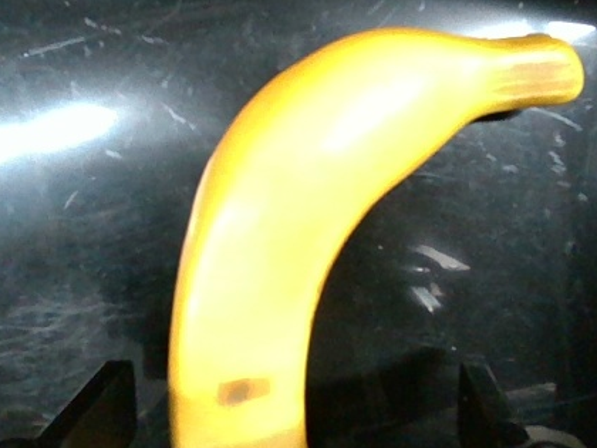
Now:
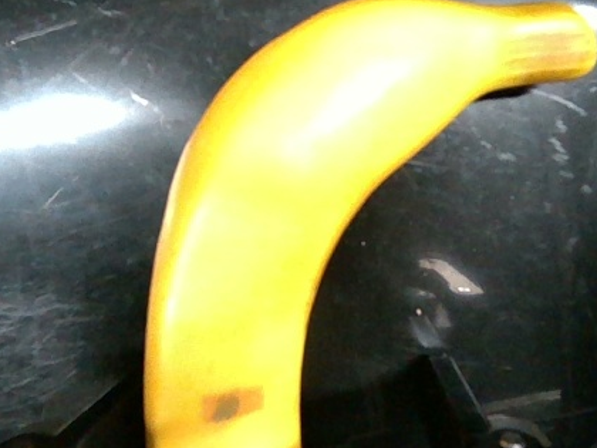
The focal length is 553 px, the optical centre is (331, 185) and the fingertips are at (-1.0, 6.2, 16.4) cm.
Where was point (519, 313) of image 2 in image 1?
[521, 310]
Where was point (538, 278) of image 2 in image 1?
[538, 278]
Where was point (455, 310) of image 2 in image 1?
[461, 307]
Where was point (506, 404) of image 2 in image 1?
[515, 397]
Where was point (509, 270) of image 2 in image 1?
[512, 271]
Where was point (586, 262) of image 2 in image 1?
[582, 263]
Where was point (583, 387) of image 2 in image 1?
[580, 377]
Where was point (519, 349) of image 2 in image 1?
[521, 343]
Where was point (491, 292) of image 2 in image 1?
[495, 291]
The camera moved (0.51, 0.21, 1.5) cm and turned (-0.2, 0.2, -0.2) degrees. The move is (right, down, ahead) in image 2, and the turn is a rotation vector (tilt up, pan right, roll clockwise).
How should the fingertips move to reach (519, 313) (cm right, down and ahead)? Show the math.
Same point in image 1: (521, 310)
Lens distortion: small
Corrected for the turn = (521, 310) rotated by (0.2, -0.2, 0.2) degrees = (518, 308)
Parallax in y = 308 - 313 = -5 px, too small to triangulate
Estimated depth: about 14.8 cm
Right of the camera = (x - centre x) * depth / focal length = (519 - 331) * 14.8 / 553 = 5.0 cm
Down from the camera = (y - centre y) * depth / focal length = (313 - 185) * 14.8 / 553 = 3.4 cm
Offset = (right, down, depth) - fingertips = (5.0, 3.4, 14.8) - (-1.0, 6.2, 16.4) = (6.0, -2.8, -1.6) cm
Between the fingers? no
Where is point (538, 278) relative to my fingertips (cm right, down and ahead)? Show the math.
Same point in image 1: (538, 278)
Lens distortion: small
Corrected for the turn = (538, 278) rotated by (0.2, -0.2, 0.2) degrees = (535, 277)
Parallax in x = 535 - 538 = -3 px, too small to triangulate
Estimated depth: about 14.7 cm
Right of the camera = (x - centre x) * depth / focal length = (538 - 331) * 14.7 / 553 = 5.5 cm
Down from the camera = (y - centre y) * depth / focal length = (278 - 185) * 14.7 / 553 = 2.5 cm
Offset = (right, down, depth) - fingertips = (5.5, 2.5, 14.7) - (-1.0, 6.2, 16.4) = (6.5, -3.7, -1.7) cm
Between the fingers? no
